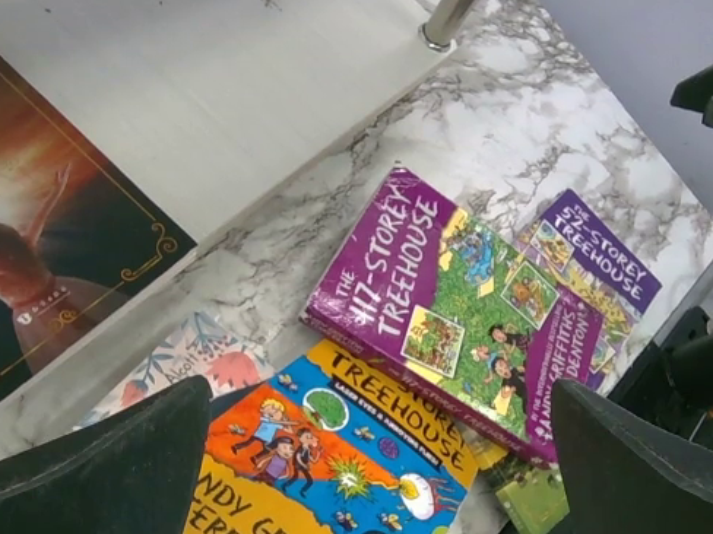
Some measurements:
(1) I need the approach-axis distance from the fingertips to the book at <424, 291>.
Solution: 17.7 centimetres.
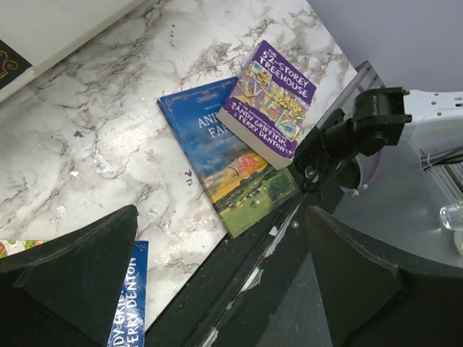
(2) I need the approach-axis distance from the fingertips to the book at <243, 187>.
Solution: 16.7 centimetres.
